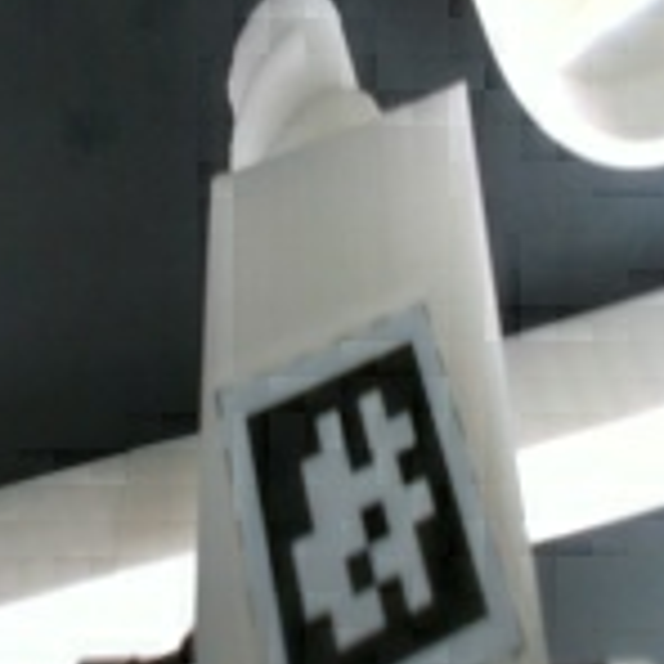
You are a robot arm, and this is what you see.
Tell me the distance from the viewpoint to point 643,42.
18.4 centimeters
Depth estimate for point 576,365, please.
21.2 centimeters
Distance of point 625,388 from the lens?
20.4 centimeters
